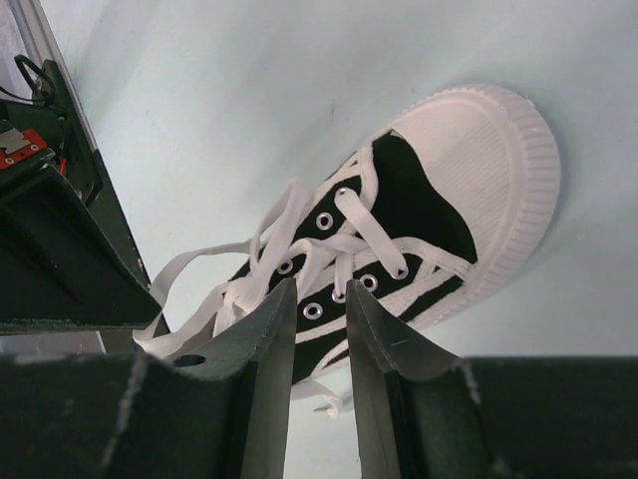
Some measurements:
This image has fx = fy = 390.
Relative to the jaws, the side-to-side position of the shoe is 2 in right.
From the look of it, the shoe is 7 in from the camera.
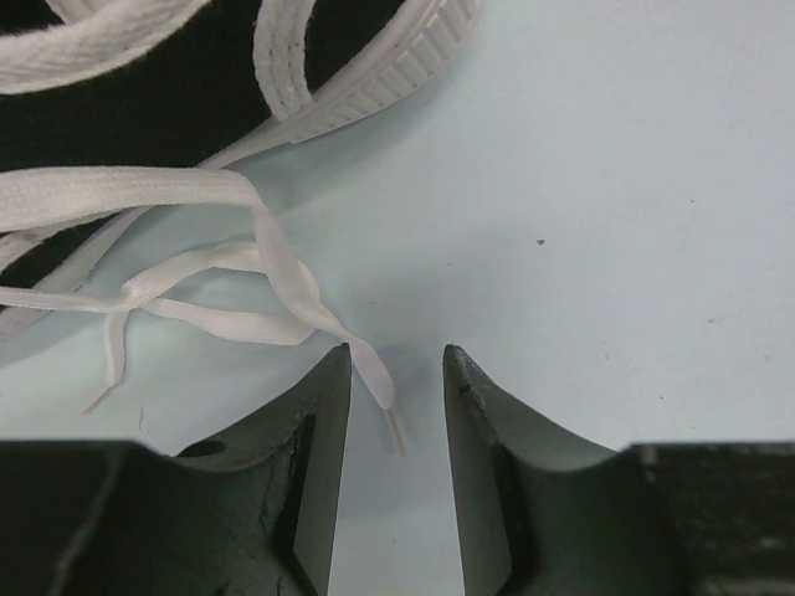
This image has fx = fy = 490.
From the look of it, the shoe is 3 in from the camera.
